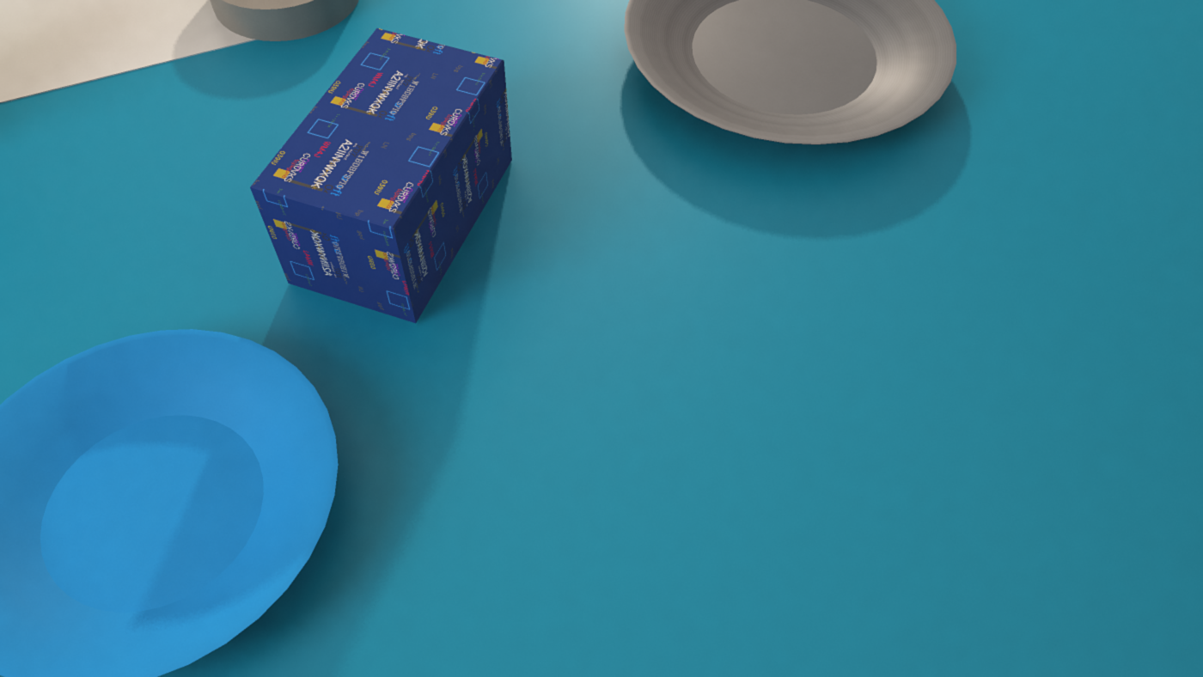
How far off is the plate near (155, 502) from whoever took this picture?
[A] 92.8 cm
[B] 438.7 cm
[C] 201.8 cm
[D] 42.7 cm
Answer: [D]
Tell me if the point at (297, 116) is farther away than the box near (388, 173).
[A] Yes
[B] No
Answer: [A]
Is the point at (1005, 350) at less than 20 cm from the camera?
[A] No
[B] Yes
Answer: [A]
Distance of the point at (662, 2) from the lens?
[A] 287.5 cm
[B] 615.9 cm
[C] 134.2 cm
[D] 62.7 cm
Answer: [D]
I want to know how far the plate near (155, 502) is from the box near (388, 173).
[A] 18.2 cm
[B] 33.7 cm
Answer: [A]
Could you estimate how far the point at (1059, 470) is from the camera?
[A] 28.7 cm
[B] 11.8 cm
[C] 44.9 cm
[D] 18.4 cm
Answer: [C]
